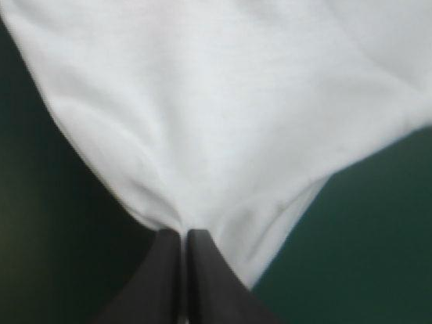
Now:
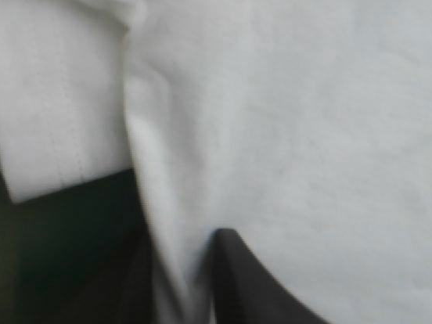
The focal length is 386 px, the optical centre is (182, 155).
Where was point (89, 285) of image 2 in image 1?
on the gripper
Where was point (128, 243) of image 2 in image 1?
on the gripper
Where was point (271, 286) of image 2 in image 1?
on the gripper
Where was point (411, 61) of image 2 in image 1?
out of view
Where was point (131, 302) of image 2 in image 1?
on the gripper
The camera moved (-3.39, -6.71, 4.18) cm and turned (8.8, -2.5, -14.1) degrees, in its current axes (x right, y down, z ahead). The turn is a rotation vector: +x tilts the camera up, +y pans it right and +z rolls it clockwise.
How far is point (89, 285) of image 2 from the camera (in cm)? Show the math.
In image 1: it moves with the camera, so can't triangulate
Estimated depth ~ 8.5 cm
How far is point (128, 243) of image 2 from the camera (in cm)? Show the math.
In image 1: it moves with the camera, so can't triangulate
Estimated depth ~ 10.5 cm
